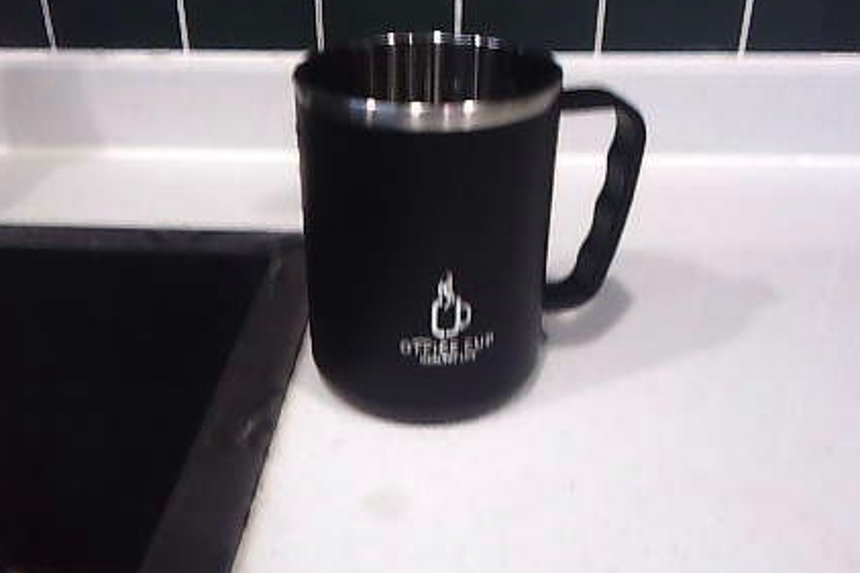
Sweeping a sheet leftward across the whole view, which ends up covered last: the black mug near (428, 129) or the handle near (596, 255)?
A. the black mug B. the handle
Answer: A.
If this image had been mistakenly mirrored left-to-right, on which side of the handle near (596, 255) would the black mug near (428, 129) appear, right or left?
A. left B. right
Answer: B.
